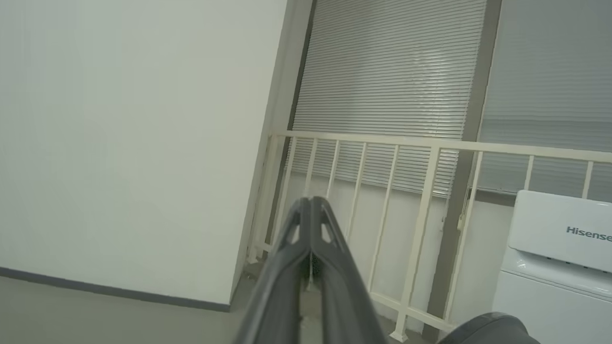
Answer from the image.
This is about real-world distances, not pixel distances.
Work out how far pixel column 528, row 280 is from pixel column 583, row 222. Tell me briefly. roughly 11.9 centimetres
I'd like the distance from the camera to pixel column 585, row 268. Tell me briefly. Looks like 39.1 centimetres.
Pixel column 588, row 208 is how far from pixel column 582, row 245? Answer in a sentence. It comes to 5.8 centimetres.
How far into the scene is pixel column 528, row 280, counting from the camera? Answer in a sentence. Pixel column 528, row 280 sits about 42.4 centimetres away.
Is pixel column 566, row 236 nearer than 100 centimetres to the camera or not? Yes.
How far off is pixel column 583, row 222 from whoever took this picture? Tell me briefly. Depth: 40.6 centimetres.
